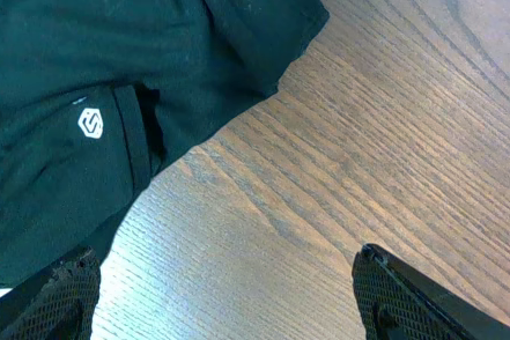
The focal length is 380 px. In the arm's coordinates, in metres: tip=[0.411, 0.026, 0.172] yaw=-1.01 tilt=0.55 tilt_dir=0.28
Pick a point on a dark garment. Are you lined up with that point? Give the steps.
Dark garment: pixel (52, 34)
Spot straight below the gripper: (185, 195)
Error right in the picture ≈ -0.095 m
Error up in the picture ≈ 0.113 m
Picture right, in the arm's axes = (cos(yaw), sin(yaw)) = (cos(-1.01), sin(-1.01)) = (0.532, -0.847)
Picture up, in the arm's axes = (-sin(yaw), cos(yaw)) = (0.847, 0.532)
Move = error right * picture right + error up * picture up = -0.095 * (0.532, -0.847) + 0.113 * (0.847, 0.532) = (0.045, 0.141) m
Target = tip + move = (0.411, 0.026) + (0.045, 0.141) = (0.456, 0.167) m
Length of the move = sqrt(0.045^2 + 0.141^2) = 0.148 m
Lined up (within 0.02 m)? 0.148 >= 0.02, so no
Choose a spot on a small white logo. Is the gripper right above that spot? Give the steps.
Small white logo: pixel (90, 119)
Spot straight below the gripper: (185, 195)
Error right in the picture ≈ -0.062 m
Error up in the picture ≈ 0.050 m
Picture right, in the arm's axes = (cos(yaw), sin(yaw)) = (cos(-1.01), sin(-1.01)) = (0.532, -0.847)
Picture up, in the arm's axes = (-sin(yaw), cos(yaw)) = (0.847, 0.532)
Move = error right * picture right + error up * picture up = -0.062 * (0.532, -0.847) + 0.050 * (0.847, 0.532) = (0.009, 0.079) m
Target = tip + move = (0.411, 0.026) + (0.009, 0.079) = (0.420, 0.105) m
Length of the move = sqrt(0.009^2 + 0.079^2) = 0.080 m
Lined up (within 0.02 m)? 0.080 >= 0.02, so no
